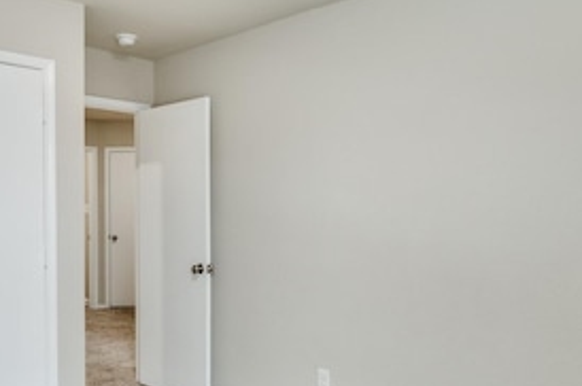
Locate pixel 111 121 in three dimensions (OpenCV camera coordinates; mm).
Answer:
(-2438, -945, 7212)

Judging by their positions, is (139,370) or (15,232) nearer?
(15,232)

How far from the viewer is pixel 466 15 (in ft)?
8.71

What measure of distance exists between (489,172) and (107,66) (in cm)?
277

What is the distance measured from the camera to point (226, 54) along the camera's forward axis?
376cm

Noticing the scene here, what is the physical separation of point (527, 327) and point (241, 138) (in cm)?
207

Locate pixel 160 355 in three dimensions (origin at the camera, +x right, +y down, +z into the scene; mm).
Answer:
(-981, 1207, 3955)

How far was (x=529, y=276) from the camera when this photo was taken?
2451mm

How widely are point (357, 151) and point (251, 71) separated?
3.32 feet

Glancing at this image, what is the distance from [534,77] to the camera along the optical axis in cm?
245

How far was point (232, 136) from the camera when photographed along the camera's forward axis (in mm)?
3727

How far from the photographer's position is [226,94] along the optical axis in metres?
3.76

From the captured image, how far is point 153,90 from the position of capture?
4290 millimetres

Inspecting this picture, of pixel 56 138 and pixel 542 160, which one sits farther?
pixel 56 138

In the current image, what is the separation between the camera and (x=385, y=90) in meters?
2.95

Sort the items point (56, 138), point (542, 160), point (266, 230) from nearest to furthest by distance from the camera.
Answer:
point (542, 160)
point (56, 138)
point (266, 230)

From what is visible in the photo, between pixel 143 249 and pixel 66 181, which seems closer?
pixel 66 181

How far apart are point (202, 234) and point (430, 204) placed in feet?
5.18

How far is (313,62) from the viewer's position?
3269 mm

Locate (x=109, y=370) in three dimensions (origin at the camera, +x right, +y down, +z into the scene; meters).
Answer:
(-1.54, 1.49, 4.46)

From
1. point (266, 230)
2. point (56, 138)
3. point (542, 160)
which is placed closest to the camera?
point (542, 160)

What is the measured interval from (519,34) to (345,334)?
175 centimetres

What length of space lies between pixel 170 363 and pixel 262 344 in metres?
0.81
